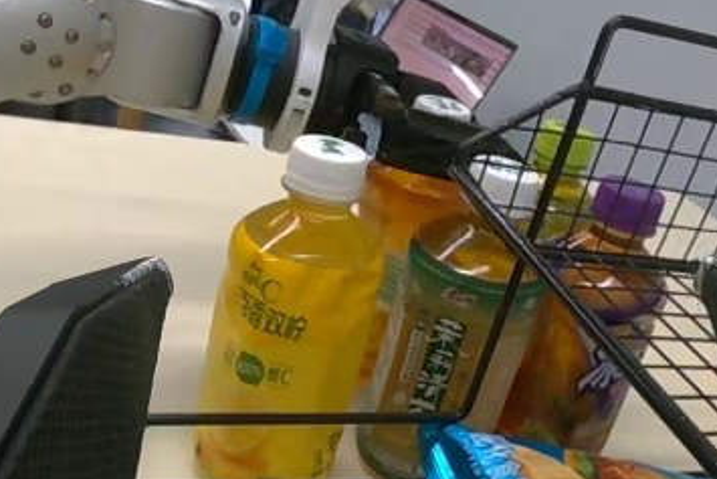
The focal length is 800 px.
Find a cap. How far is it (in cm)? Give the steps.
Position in the image: (324, 164)
Edge pixels: (287, 160), (364, 175)
Size in pixels = sqrt((364 - 287)^2 + (175 - 160)^2) = 78 px
Physical size: about 3.0 cm
Depth = focal length * physical size / size in pixels = 800 * 3.0 / 78 = 30.8 cm
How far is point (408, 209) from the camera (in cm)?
34.6
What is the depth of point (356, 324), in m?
0.319
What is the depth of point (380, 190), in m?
0.347
